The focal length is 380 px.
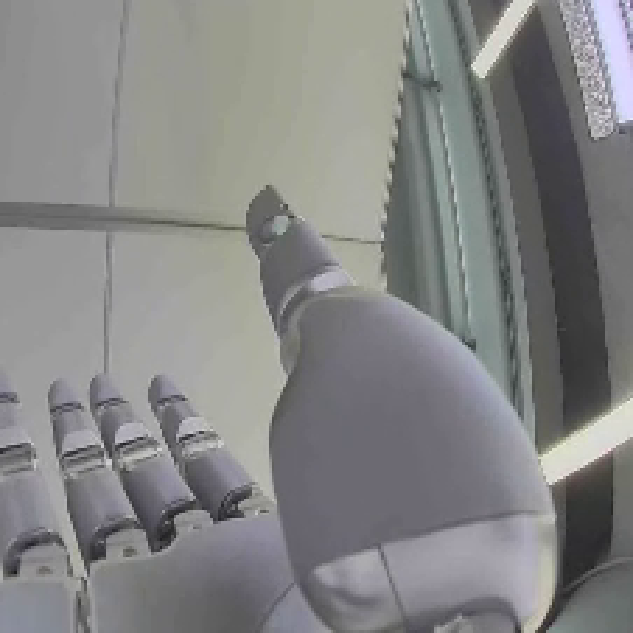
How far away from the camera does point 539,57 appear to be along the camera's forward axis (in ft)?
6.939

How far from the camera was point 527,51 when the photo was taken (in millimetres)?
2139

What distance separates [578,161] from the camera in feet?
6.878

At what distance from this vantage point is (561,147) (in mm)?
2150
